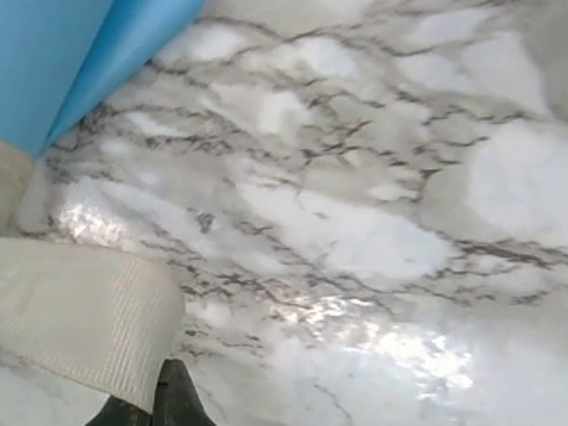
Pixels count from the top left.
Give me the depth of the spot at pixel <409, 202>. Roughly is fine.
242 mm.
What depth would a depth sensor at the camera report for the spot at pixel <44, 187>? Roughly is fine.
223 mm.
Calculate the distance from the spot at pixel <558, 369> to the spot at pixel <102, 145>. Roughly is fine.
176 mm.
